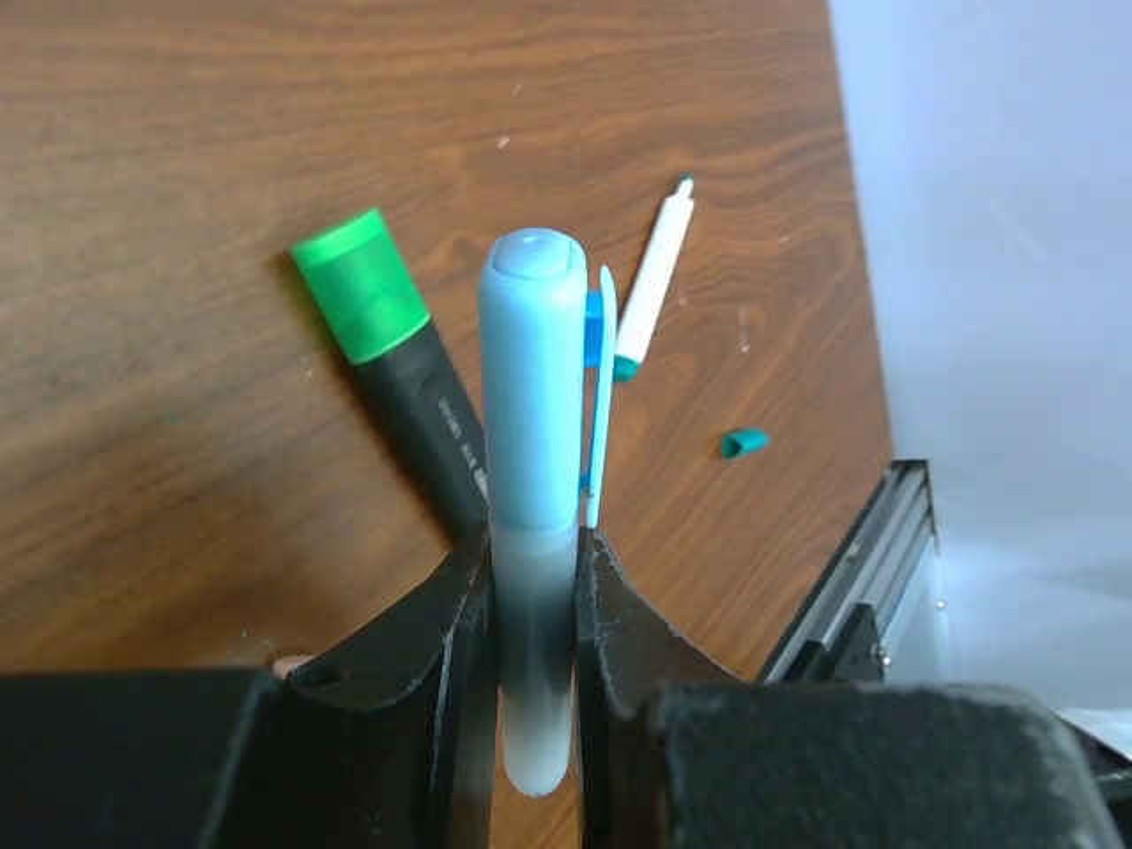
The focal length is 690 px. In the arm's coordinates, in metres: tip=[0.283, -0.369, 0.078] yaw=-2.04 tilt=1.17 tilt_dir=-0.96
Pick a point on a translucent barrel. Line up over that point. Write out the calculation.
Translucent barrel: pixel (531, 460)
Spot straight below the gripper: (370, 533)
Gap right in the picture ≈ -0.037 m (measured in the arm's xy plane; from this camera angle, the point appears right of the landing spot)
Gap up in the picture ≈ 0.015 m
Picture right, in the arm's axes = (cos(yaw), sin(yaw)) = (cos(-2.04), sin(-2.04)) = (-0.452, -0.892)
Picture up, in the arm's axes = (-sin(yaw), cos(yaw)) = (0.892, -0.452)
Move = gap right × picture right + gap up × picture up = -0.037 × (-0.452, -0.892) + 0.015 × (0.892, -0.452) = (0.030, 0.026) m
Goal = tip + move = (0.283, -0.369) + (0.030, 0.026) = (0.313, -0.343) m
Length of the move = √(0.030² + 0.026²) = 0.040 m
Already lined up (within 0.02 m)? 0.040 ≥ 0.02, so no
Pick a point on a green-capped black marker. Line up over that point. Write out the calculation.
Green-capped black marker: pixel (398, 372)
Spot straight below the gripper: (370, 533)
Gap right in the picture ≈ -0.003 m
Gap up in the picture ≈ 0.043 m
Picture right, in the arm's axes = (cos(yaw), sin(yaw)) = (cos(-2.04), sin(-2.04)) = (-0.452, -0.892)
Picture up, in the arm's axes = (-sin(yaw), cos(yaw)) = (0.892, -0.452)
Move = gap right × picture right + gap up × picture up = -0.003 × (-0.452, -0.892) + 0.043 × (0.892, -0.452) = (0.040, -0.017) m
Goal = tip + move = (0.283, -0.369) + (0.040, -0.017) = (0.323, -0.386) m
Length of the move = √(0.040² + (-0.017)²) = 0.043 m
Already lined up (within 0.02 m)? 0.043 ≥ 0.02, so no
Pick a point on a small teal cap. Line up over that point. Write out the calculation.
Small teal cap: pixel (743, 441)
Spot straight below the gripper: (370, 533)
Gap right in the picture ≈ 0.207 m
Gap up in the picture ≈ 0.040 m
Picture right, in the arm's axes = (cos(yaw), sin(yaw)) = (cos(-2.04), sin(-2.04)) = (-0.452, -0.892)
Picture up, in the arm's axes = (-sin(yaw), cos(yaw)) = (0.892, -0.452)
Move = gap right × picture right + gap up × picture up = 0.207 × (-0.452, -0.892) + 0.040 × (0.892, -0.452) = (-0.058, -0.203) m
Goal = tip + move = (0.283, -0.369) + (-0.058, -0.203) = (0.225, -0.572) m
Length of the move = √((-0.058)² + (-0.203)²) = 0.211 m
Already lined up (within 0.02 m)? 0.211 ≥ 0.02, so no
